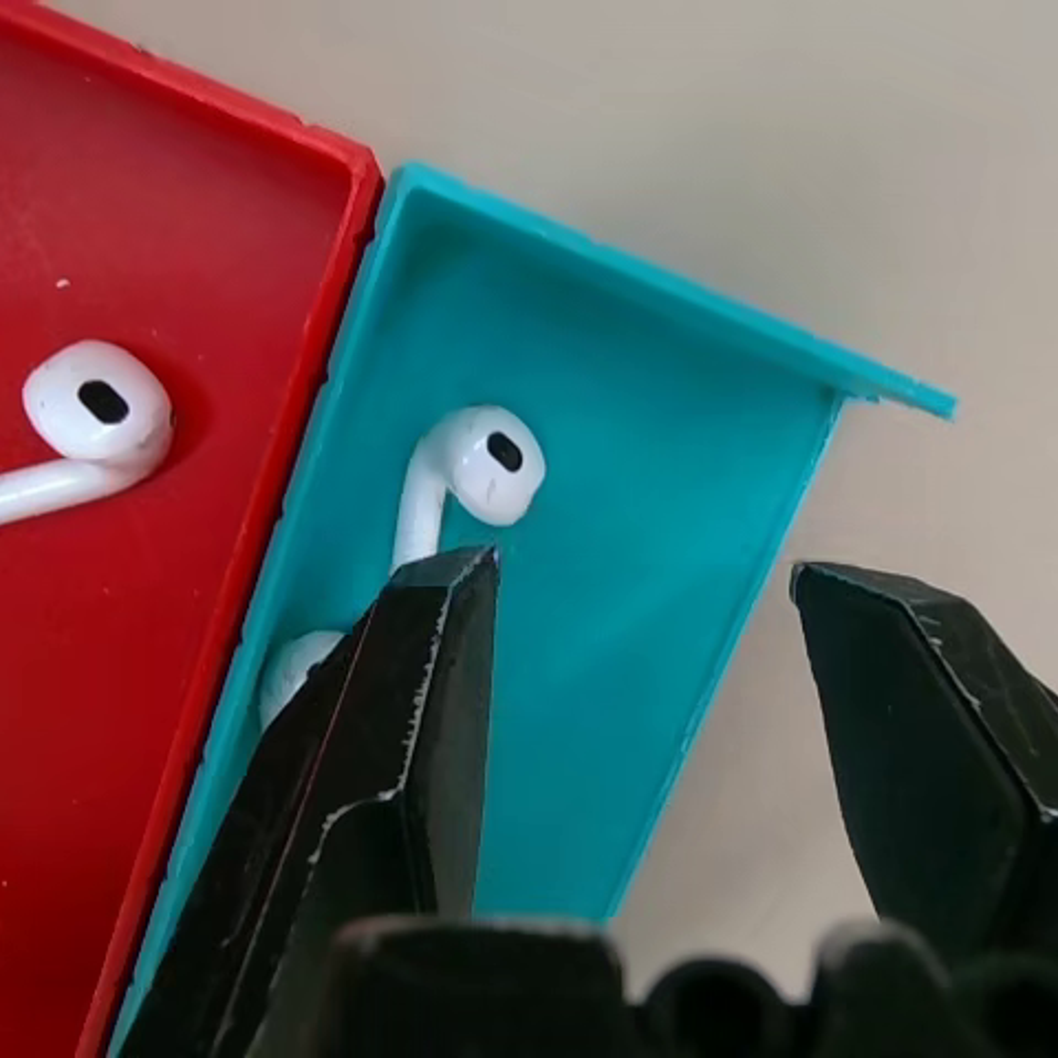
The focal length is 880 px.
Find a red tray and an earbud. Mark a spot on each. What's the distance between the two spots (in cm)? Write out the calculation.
Red tray: at (98, 192), depth ≈ 10.8 cm
Earbud: at (98, 406), depth ≈ 10.5 cm
Difference across the image ≈ 2.8 cm
Depth difference = 10.8 − 10.5 = 0.3 cm
Distance = √(difference across the image² + depth difference²) = √(2.8² + 0.3²) = 2.8 cm
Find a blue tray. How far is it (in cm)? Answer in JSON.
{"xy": [679, 408], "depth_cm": 13.0}
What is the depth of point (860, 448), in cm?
13.9
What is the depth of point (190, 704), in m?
0.124
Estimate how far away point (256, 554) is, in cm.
12.0
